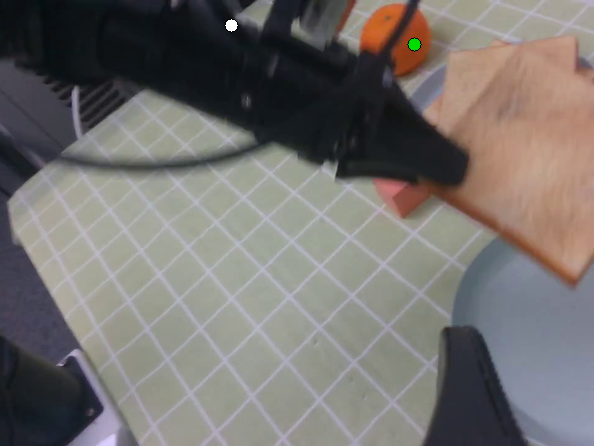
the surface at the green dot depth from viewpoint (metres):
0.596
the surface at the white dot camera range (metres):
0.313
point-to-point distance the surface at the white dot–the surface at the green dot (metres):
0.335
